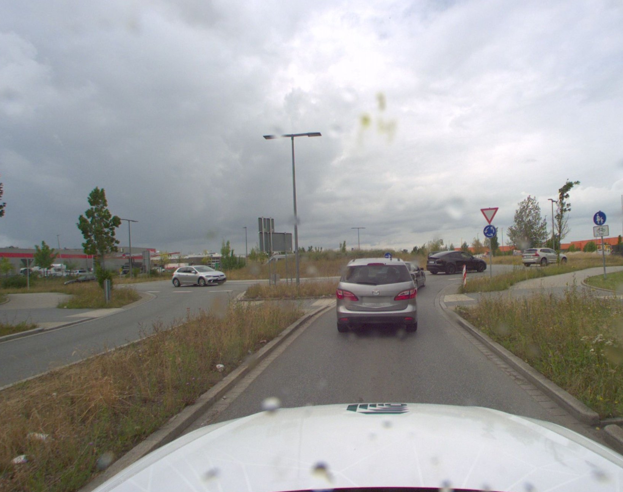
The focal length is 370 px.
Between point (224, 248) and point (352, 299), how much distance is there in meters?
65.6

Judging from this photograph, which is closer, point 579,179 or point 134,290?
point 134,290

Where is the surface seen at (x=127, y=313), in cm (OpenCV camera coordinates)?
(-657, 247, 1472)

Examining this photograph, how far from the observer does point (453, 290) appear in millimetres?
15183

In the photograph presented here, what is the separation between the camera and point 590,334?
379cm

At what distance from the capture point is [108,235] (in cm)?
2478

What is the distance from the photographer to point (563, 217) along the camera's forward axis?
74.1 ft

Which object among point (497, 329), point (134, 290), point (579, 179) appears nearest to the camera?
point (497, 329)

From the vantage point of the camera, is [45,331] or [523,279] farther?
[523,279]

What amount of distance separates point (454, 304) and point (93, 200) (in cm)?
2163

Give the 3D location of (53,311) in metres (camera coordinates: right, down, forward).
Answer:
(-9.74, 2.57, 16.03)

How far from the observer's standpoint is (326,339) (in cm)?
728

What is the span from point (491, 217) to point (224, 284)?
62.5 feet

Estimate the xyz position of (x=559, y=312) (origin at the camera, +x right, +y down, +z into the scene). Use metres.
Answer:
(3.75, 0.99, 4.98)

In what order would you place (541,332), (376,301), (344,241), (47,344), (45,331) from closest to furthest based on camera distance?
(541,332), (376,301), (47,344), (45,331), (344,241)

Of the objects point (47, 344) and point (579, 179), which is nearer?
point (47, 344)

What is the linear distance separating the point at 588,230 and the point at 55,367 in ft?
58.0

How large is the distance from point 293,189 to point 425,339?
11.2 meters

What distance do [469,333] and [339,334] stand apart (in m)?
2.65

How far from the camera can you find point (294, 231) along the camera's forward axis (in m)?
16.6

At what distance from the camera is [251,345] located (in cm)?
627

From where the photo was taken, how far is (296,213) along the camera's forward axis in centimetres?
1676

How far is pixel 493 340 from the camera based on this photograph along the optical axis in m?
5.95
